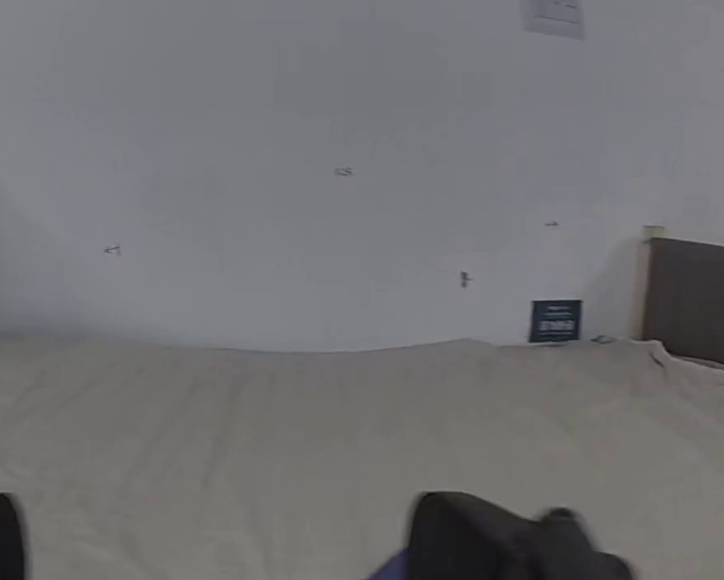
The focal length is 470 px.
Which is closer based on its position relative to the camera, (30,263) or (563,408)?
(563,408)

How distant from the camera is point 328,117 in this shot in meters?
1.175

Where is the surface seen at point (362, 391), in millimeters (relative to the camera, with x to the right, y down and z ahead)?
(6, 199, 919)

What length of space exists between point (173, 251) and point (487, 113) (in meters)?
0.946

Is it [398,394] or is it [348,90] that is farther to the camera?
[348,90]

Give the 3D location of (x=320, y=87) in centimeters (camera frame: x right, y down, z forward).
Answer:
(-8.6, -53.1, 115.9)

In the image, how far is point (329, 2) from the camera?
3.682ft

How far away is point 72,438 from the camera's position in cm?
59.6

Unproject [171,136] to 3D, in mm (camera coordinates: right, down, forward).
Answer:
(-490, -417, 1125)

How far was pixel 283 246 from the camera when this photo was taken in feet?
3.979

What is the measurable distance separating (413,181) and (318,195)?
0.257 m

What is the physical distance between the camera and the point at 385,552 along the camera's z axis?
45.9 cm

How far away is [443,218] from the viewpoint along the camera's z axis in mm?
1258

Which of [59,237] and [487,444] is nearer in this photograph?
[487,444]

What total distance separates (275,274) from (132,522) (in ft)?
2.757

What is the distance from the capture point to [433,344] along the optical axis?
1.274m

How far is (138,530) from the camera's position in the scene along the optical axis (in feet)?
1.415

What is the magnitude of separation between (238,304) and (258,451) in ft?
2.088

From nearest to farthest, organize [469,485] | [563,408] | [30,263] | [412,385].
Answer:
[469,485] → [563,408] → [412,385] → [30,263]

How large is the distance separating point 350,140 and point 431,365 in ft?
1.962

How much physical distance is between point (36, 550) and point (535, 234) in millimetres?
1329

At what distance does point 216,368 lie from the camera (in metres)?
1.001

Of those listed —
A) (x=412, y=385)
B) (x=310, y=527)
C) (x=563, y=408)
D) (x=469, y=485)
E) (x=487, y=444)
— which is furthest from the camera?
(x=412, y=385)
